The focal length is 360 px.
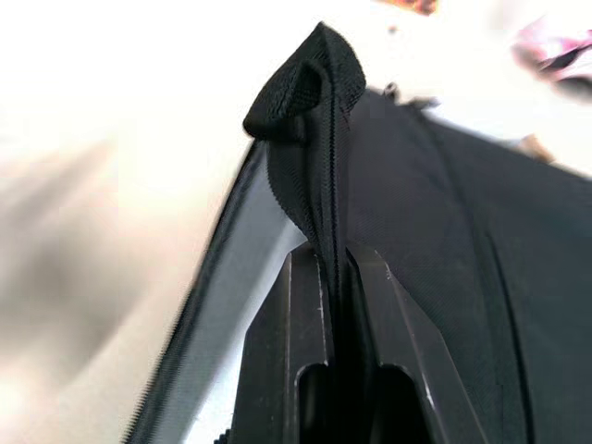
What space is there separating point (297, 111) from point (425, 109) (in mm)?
276

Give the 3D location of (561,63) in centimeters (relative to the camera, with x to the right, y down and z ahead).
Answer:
(28.3, -16.9, 38.4)

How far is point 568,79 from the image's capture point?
398 millimetres

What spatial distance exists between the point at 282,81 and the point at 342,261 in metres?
0.050

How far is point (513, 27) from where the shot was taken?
0.404m

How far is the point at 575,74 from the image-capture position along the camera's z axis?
0.384 m

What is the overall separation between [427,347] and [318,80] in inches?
2.58

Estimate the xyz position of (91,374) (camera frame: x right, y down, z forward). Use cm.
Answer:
(-10.7, 8.0, 18.7)

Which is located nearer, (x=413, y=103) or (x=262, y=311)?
(x=262, y=311)

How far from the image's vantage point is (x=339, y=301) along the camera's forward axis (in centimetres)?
7.0

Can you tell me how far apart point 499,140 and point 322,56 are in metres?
0.302

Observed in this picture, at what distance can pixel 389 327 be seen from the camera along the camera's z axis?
62mm

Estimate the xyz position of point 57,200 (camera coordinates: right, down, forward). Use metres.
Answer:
(-0.161, -0.014, 0.242)

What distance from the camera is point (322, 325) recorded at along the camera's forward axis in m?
0.061

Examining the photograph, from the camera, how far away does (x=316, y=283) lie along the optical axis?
0.069m

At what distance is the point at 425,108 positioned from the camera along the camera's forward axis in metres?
0.332

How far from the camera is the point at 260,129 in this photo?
0.099 metres

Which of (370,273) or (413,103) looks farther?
(413,103)
